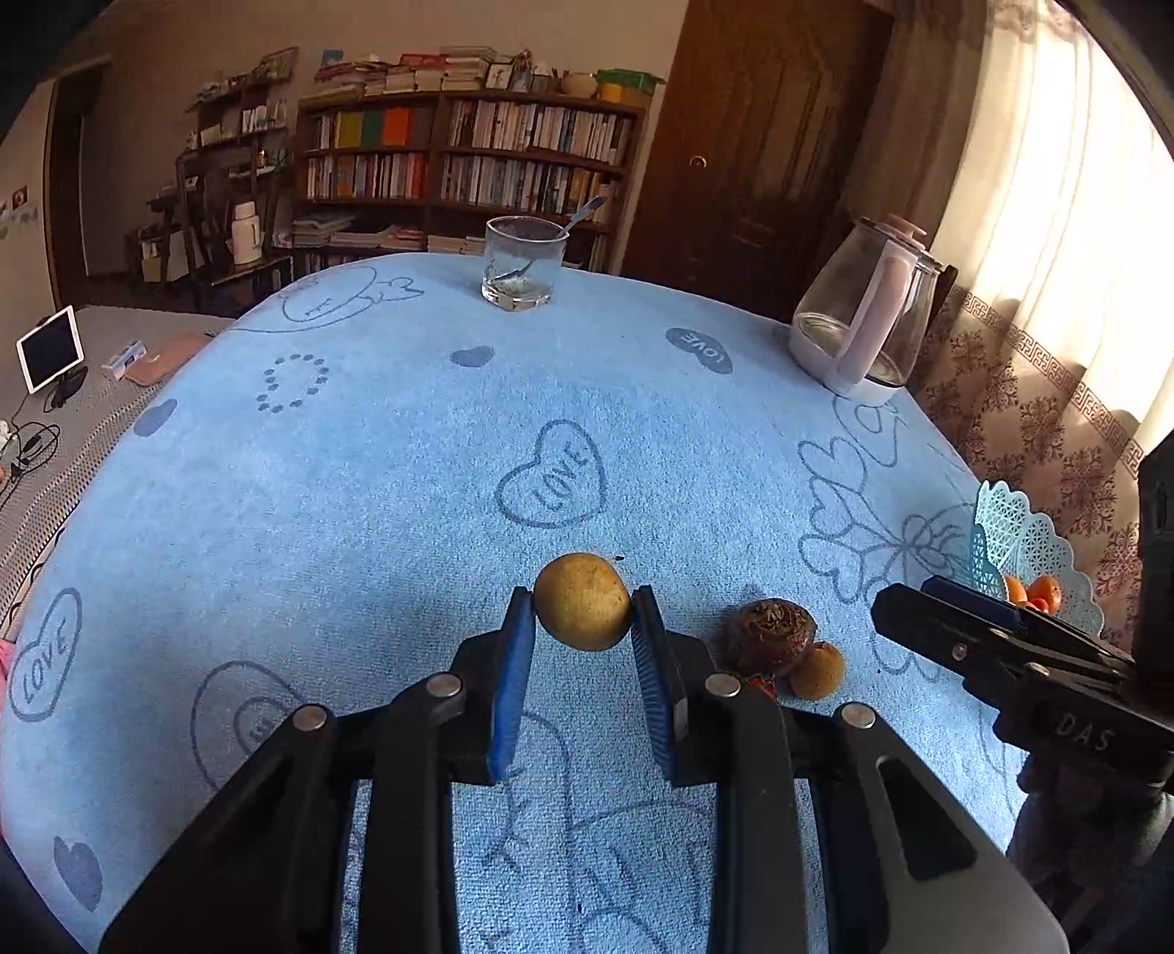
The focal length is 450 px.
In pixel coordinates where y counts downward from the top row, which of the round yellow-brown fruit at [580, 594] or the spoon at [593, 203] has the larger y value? the round yellow-brown fruit
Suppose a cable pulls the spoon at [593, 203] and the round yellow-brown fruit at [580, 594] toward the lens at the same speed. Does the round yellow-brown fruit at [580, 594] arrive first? yes
